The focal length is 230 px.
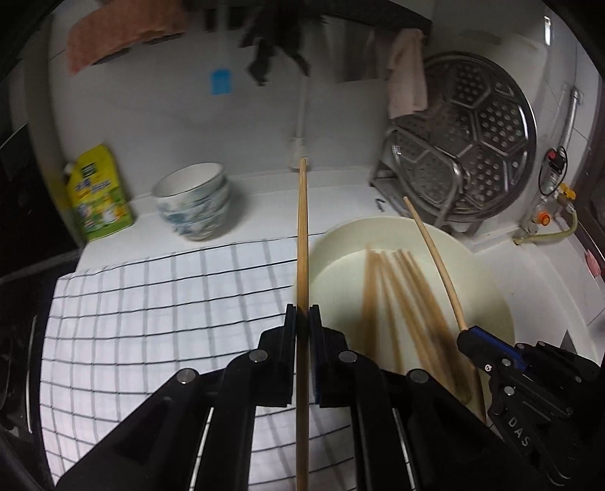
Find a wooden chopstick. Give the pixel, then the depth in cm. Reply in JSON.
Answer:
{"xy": [301, 242], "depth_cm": 15.0}

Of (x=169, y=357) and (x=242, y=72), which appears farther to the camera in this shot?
(x=242, y=72)

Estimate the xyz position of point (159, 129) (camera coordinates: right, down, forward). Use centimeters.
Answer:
(-25.1, -21.7, 30.8)

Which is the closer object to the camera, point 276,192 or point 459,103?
point 459,103

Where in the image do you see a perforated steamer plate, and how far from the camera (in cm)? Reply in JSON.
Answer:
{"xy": [465, 147], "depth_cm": 28.1}

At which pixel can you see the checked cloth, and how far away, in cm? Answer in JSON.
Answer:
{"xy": [151, 321], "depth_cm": 25.5}

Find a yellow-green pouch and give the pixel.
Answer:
[98, 195]

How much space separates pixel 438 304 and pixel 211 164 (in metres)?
0.409

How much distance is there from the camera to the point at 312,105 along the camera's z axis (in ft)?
1.206

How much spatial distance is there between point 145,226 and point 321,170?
388 mm

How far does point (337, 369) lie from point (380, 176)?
0.532 m

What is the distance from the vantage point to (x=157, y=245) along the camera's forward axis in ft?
1.146

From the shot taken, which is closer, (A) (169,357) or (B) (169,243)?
(A) (169,357)

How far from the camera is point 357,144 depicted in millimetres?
462

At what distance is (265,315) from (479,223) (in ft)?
1.373

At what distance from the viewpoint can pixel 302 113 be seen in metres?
0.369

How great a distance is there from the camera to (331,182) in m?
0.503

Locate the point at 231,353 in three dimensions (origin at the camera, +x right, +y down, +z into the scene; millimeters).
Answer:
(-82, 117, 245)

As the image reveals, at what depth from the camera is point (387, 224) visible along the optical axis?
0.318 meters

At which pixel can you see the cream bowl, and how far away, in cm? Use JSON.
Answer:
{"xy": [488, 287], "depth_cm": 25.5}

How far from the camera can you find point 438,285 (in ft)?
1.004

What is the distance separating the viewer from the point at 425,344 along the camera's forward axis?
24.2 centimetres
